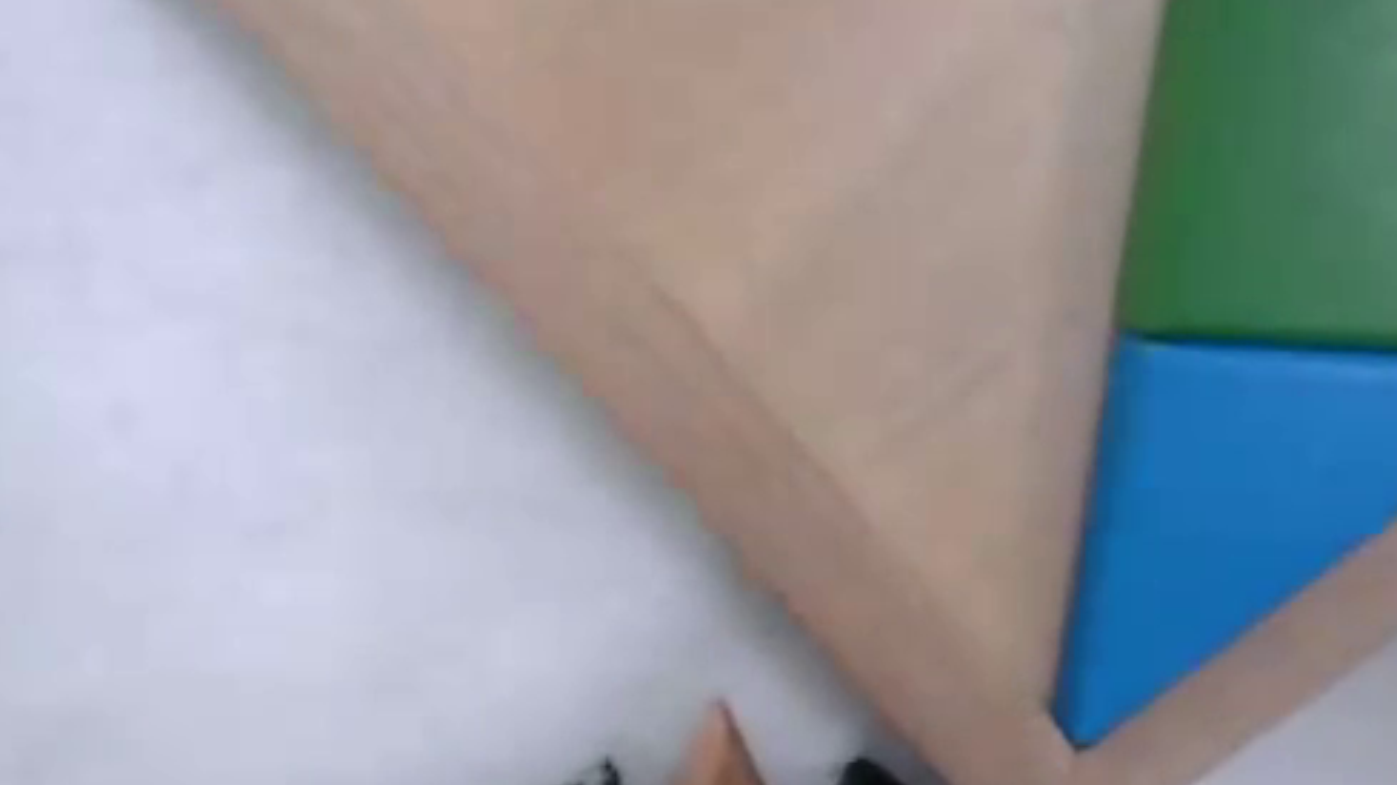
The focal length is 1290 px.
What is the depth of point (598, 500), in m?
0.106
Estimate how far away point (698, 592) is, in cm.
10.9
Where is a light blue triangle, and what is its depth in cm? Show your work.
Position in the image: (1269, 480)
Opposite edges: (1169, 340), (1333, 563)
Span in the image = sqrt((1333 - 1169)^2 + (563 - 340)^2) = 277 px
Actual span ≈ 2.2 cm
Depth = focal length * actual span / span in the image = 1290 * 2.2 / 277 = 10.2 cm
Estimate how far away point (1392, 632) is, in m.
0.099
